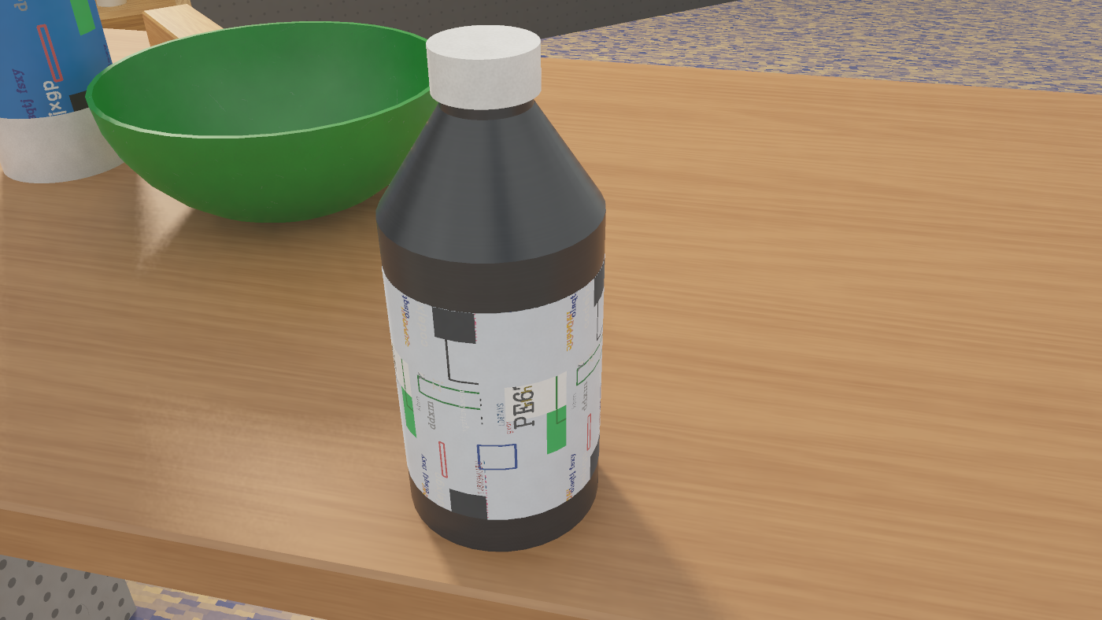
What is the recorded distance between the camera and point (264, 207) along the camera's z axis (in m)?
0.444

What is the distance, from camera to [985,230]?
0.475m

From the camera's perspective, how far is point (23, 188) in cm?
52.7

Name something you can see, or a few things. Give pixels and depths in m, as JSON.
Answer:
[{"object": "bottle", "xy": [495, 301], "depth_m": 0.242}]

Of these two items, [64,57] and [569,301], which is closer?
[569,301]

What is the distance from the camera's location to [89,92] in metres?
0.458

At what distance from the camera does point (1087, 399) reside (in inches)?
14.12

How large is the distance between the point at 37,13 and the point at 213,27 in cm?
15.3

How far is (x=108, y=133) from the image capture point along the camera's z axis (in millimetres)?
434

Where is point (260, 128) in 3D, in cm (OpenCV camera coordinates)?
(-18.0, -11.2, 55.9)

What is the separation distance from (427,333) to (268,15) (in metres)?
3.094

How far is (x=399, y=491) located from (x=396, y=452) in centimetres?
2.0

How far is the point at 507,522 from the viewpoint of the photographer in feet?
0.945

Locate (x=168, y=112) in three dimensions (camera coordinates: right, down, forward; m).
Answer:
(-0.223, -0.115, 0.526)

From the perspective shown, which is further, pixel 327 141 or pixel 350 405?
pixel 327 141

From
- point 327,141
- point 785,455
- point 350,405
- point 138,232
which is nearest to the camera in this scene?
point 785,455

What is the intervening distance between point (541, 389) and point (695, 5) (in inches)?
158.66

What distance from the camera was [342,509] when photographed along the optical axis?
12.28 inches
